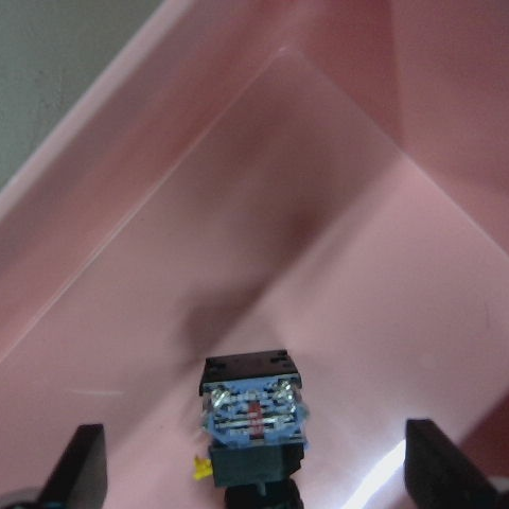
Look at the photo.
How far forward of the tool tip is the button @ (252, 419), along the tool axis? Measure in meters.

Looks like 0.005 m.

